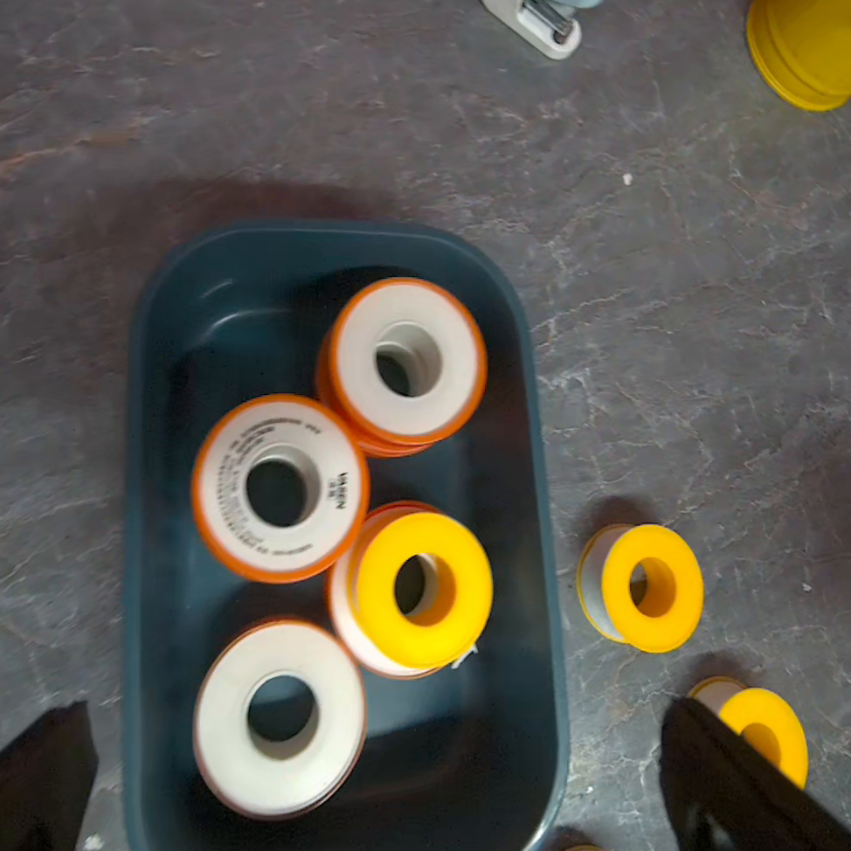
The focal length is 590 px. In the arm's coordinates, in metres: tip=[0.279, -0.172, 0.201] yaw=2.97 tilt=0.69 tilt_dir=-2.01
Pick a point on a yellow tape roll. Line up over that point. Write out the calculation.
Yellow tape roll: pixel (427, 637)
Going straight down, the gripper lands at: (285, 595)
Error right in the picture ≈ 0.054 m
Error up in the picture ≈ -0.011 m
Picture right, in the arm's axes = (cos(yaw), sin(yaw)) = (cos(2.97), sin(2.97)) = (-0.985, 0.171)
Picture up, in the arm's axes = (-sin(yaw), cos(yaw)) = (-0.171, -0.985)
Move = error right × picture right + error up × picture up = 0.054 × (-0.985, 0.171) + (-0.011) × (-0.171, -0.985) = (-0.051, 0.020) m
New position = tip + move = (0.279, -0.172) + (-0.051, 0.020) = (0.228, -0.152) m
Distance to move = √((-0.051)² + 0.020²) = 0.055 m
Already lined up (within 0.02 m)? 0.055 ≥ 0.02, so no
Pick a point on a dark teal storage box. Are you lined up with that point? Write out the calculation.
Dark teal storage box: pixel (433, 823)
Going straight down, the gripper lands at: (285, 595)
Error right in the picture ≈ 0.064 m
Error up in the picture ≈ -0.085 m
Picture right, in the arm's axes = (cos(yaw), sin(yaw)) = (cos(2.97), sin(2.97)) = (-0.985, 0.171)
Picture up, in the arm's axes = (-sin(yaw), cos(yaw)) = (-0.171, -0.985)
Move = error right × picture right + error up × picture up = 0.064 × (-0.985, 0.171) + (-0.085) × (-0.171, -0.985) = (-0.049, 0.095) m
New position = tip + move = (0.279, -0.172) + (-0.049, 0.095) = (0.230, -0.077) m
Distance to move = √((-0.049)² + 0.095²) = 0.107 m
Lined up (within 0.02 m)? 0.107 ≥ 0.02, so no
